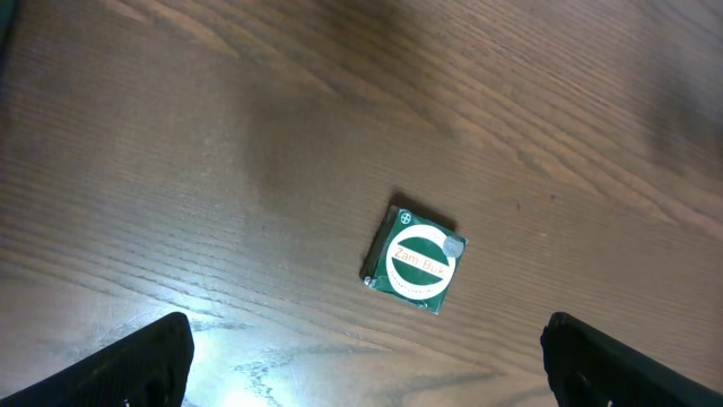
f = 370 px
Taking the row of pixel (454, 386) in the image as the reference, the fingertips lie above it.
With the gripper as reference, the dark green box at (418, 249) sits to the right.
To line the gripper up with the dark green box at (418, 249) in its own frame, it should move 2 inches right and 3 inches down.
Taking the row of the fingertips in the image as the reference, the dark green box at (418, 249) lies above it.
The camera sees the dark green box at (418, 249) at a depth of 11 inches.
